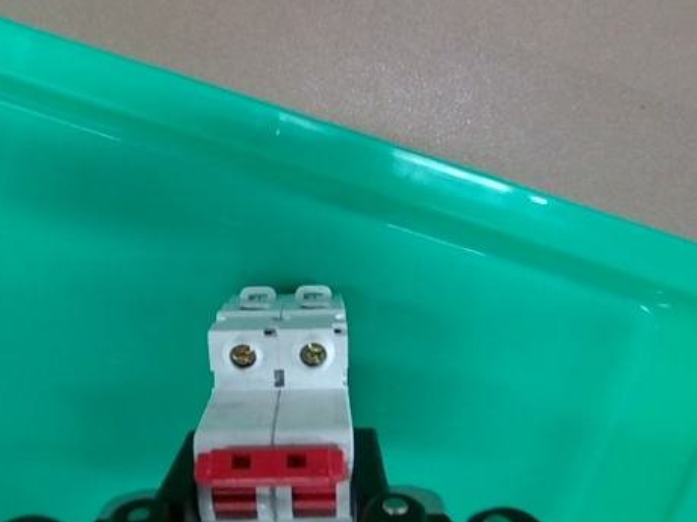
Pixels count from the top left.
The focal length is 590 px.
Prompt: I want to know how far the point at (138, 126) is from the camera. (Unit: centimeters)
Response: 17.6

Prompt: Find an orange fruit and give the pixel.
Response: Not in view

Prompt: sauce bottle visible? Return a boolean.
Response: False

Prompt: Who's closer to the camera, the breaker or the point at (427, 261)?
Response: breaker

